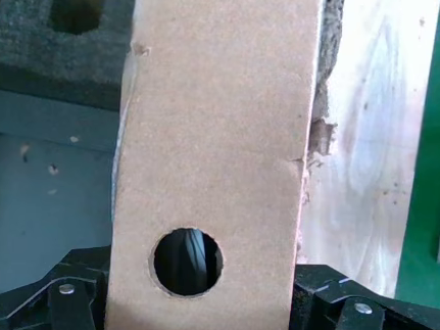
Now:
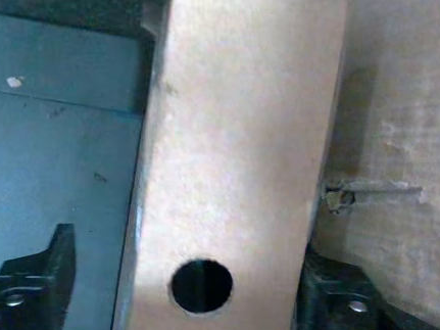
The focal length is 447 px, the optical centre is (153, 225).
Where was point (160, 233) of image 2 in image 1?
[138, 202]
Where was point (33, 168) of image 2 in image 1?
[81, 190]
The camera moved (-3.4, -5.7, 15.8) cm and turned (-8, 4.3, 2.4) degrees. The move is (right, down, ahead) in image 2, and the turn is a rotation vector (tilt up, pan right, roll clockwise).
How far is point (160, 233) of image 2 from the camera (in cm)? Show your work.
Match in image 1: (138, 202)
Lens distortion: small
With the camera's turn undone = (138, 202) rotated by (8, -4.3, -2.4) degrees = (101, 140)
Shift in y = 140 - 233 = -93 px
Pixels from centre = 140 - 225 = -85 px
Depth = (focal length · move down - pixels from centre · move ahead) / shift = (447 · (-5.7) - (-85) · 15.8) / (-93) = (-2547.9 - (-1343)) / (-93) = -1204.9 / (-93) = 13.0 cm
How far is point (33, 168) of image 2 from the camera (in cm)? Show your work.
Match in image 1: (81, 190)
Lens distortion: small
With the camera's turn undone = (81, 190) rotated by (8, -4.3, -2.4) degrees = (41, 129)
Shift in y = 129 - 168 = -39 px
Pixels from centre = 129 - 225 = -96 px
Depth = (focal length · move down - pixels from centre · move ahead) / shift = (447 · (-5.7) - (-96) · 15.8) / (-39) = (-2547.9 - (-1516.8)) / (-39) = -1031.1 / (-39) = 26.4 cm
